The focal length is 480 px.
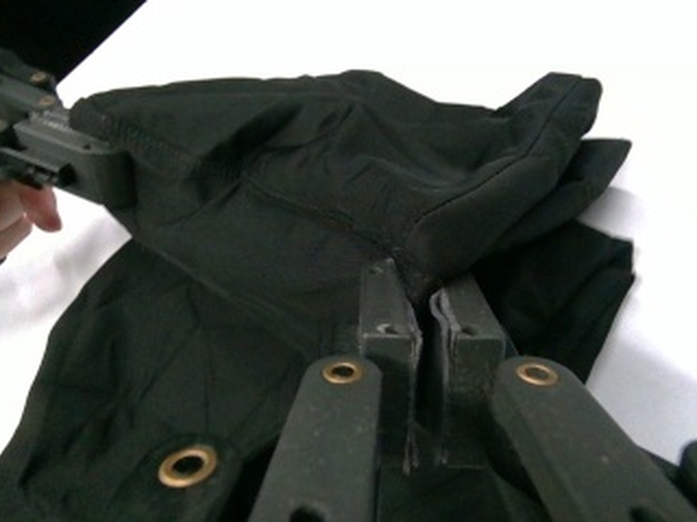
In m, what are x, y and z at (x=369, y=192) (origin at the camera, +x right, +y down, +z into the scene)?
(0.006, -0.018, 0.124)

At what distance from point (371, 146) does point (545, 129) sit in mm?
49

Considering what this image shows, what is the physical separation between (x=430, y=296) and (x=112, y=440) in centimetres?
15.5

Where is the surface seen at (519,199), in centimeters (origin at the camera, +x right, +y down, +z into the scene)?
(3.7, -1.3, 10.1)

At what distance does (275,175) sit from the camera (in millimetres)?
149

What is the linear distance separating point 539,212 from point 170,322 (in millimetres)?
154

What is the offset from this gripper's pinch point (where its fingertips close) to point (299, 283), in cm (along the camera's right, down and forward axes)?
(-2.7, 0.0, 3.4)

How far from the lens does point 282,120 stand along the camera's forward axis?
14.7 cm

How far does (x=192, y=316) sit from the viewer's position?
201 millimetres

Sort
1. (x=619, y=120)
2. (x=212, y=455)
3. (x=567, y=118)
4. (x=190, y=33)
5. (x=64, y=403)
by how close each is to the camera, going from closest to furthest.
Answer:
1. (x=212, y=455)
2. (x=567, y=118)
3. (x=619, y=120)
4. (x=64, y=403)
5. (x=190, y=33)

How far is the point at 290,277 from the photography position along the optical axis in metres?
0.15

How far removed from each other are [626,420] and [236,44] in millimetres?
353

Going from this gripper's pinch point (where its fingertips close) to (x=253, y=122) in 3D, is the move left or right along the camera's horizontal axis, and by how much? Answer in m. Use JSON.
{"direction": "left", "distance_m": 0.041}

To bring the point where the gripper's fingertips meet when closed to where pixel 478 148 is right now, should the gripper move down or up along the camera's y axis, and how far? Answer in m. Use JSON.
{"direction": "up", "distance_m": 0.040}

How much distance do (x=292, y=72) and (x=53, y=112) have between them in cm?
14.8

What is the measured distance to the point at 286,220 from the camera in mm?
148

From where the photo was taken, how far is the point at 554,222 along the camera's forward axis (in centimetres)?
12.7

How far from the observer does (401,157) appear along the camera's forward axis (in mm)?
140

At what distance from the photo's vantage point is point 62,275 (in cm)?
29.2

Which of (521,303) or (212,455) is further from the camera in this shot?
(521,303)

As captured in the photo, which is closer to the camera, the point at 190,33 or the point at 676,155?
the point at 676,155

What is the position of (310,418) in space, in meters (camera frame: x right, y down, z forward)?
(-0.005, 0.020, 0.061)

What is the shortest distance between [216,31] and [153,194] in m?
0.28

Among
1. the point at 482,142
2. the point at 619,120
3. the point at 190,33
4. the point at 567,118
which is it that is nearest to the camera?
the point at 567,118

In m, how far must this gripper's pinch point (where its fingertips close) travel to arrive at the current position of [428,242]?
0.02

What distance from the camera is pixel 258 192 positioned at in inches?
6.10
